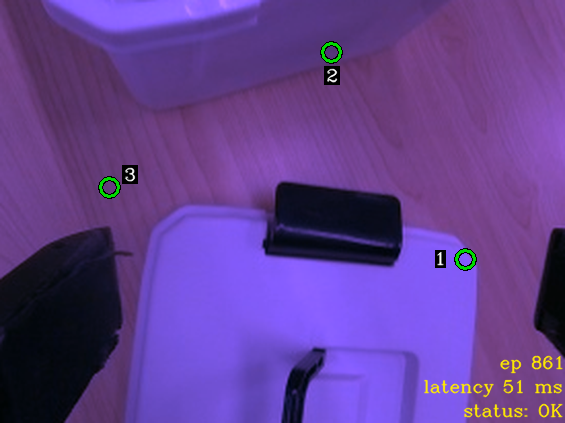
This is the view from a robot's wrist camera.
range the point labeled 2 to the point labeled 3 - 133 millimeters
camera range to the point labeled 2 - 225 millimeters
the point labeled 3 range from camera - 233 millimeters
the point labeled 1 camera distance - 246 millimeters
